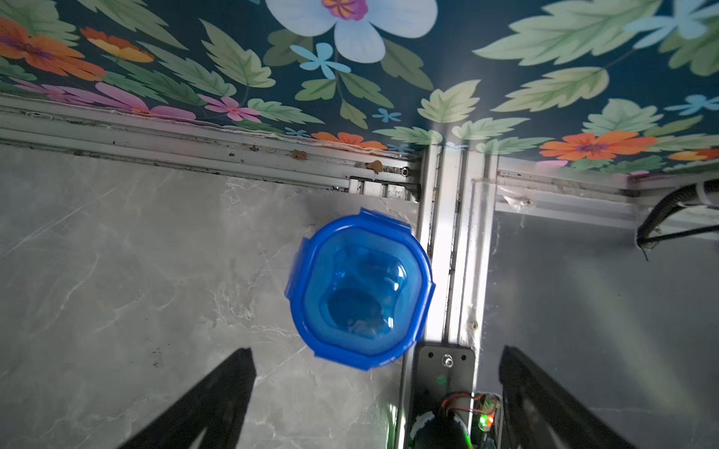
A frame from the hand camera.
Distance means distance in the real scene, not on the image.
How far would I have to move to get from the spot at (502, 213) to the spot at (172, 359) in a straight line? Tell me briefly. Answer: My estimate is 405 mm.
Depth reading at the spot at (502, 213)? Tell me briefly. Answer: The camera is 312 mm from the spot at (502, 213).
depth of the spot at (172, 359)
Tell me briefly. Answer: It's about 270 mm away.
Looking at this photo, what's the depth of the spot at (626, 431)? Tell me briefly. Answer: Roughly 328 mm from the viewpoint.
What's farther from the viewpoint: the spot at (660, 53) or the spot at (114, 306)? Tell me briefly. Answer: The spot at (114, 306) is further.
